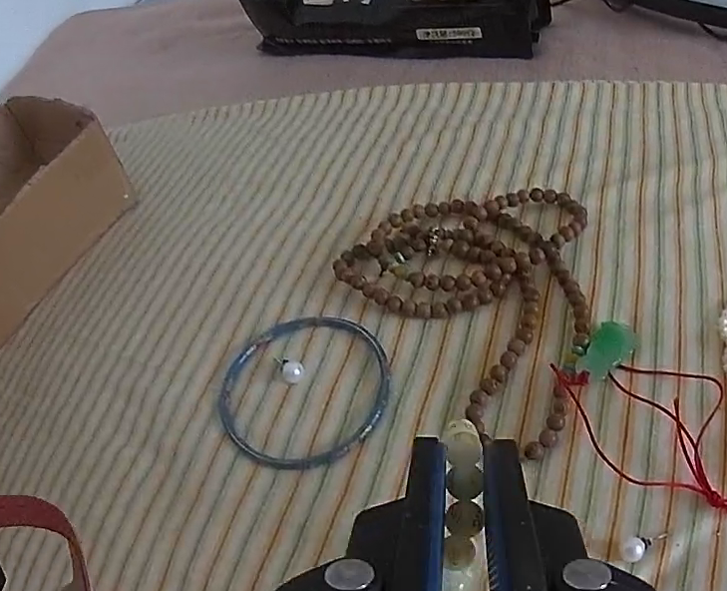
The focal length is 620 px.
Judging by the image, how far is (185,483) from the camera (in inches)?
9.08

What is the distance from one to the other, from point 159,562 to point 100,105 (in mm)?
430

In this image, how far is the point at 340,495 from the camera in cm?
21.2

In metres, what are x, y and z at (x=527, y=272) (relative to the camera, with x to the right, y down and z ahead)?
(0.068, -0.010, 0.251)

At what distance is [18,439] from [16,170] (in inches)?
10.46

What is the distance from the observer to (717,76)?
33.1 cm

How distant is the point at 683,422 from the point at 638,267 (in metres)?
0.08

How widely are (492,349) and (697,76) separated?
25.1 centimetres

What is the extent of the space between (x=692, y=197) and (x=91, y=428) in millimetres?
303

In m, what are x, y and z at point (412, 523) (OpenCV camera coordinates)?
(0.007, 0.036, 0.092)

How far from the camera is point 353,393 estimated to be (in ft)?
0.79

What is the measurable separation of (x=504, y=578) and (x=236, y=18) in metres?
0.60

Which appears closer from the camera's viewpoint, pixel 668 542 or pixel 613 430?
pixel 668 542

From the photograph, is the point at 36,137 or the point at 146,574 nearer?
the point at 146,574

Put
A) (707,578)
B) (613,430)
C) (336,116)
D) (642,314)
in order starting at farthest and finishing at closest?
(336,116) → (642,314) → (613,430) → (707,578)

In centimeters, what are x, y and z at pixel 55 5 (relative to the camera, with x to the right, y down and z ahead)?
(-43.2, -38.4, 69.0)

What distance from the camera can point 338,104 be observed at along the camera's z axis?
1.267ft

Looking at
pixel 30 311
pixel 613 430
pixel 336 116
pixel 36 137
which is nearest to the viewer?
pixel 613 430

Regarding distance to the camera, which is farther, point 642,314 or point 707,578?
point 642,314

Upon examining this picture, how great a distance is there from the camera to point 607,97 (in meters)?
0.33

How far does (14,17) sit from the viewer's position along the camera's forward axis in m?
0.64

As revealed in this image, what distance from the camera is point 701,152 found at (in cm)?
27.7

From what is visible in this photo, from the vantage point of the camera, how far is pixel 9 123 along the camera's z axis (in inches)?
16.51
